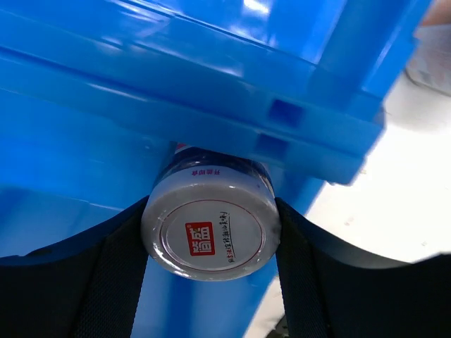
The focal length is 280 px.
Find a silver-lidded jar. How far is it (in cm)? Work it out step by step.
Pixel: (210, 223)
Opposite edges: (148, 202), (279, 233)
Span in pixels = √((279 − 148)² + (233 − 202)²) = 135 px
True span ≈ 5.1 cm
Depth = focal length × true span ÷ span in pixels = 280 × 5.1 ÷ 135 = 10.6 cm
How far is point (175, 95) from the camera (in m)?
0.075
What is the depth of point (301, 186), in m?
0.169
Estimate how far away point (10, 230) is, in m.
0.183
